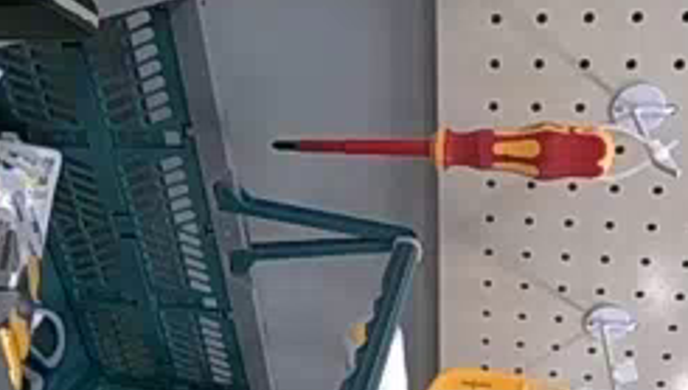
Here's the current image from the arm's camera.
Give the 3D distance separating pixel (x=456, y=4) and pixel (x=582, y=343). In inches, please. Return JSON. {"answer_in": 11.3}
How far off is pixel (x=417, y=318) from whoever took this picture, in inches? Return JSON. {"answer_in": 21.7}
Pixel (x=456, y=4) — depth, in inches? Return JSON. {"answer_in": 16.0}
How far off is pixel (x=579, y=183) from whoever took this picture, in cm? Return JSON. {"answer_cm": 42.9}
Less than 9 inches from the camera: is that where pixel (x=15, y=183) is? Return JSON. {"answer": false}
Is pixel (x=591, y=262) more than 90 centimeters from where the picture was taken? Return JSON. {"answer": false}
